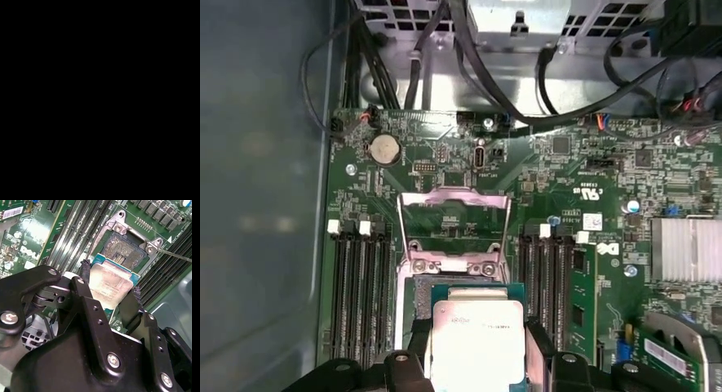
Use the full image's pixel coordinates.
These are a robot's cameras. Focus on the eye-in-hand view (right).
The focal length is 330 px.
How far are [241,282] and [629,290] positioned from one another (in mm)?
227

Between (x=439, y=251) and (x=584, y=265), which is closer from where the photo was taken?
(x=584, y=265)

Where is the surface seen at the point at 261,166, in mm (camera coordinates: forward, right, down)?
(154, -95, -16)

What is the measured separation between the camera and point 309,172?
0.205m

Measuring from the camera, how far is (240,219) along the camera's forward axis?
0.461 feet

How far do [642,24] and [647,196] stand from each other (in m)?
0.118

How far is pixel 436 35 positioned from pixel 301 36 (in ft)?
0.323

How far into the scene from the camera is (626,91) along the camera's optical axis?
8.37 inches

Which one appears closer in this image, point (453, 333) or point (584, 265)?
point (453, 333)

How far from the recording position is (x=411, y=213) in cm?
22.4

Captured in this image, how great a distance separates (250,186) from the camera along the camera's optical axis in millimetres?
146

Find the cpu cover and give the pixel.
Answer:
[455, 196]

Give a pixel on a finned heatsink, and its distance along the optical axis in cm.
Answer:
(685, 249), 20.7 cm

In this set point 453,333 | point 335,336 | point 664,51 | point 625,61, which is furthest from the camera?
point 625,61

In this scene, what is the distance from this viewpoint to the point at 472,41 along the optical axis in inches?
6.36

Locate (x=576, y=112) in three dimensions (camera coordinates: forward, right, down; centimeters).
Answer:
(21.9, 8.0, -5.9)

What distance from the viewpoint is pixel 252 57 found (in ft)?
0.466

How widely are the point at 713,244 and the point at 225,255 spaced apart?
27.2 cm

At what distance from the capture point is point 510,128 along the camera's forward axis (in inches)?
8.96
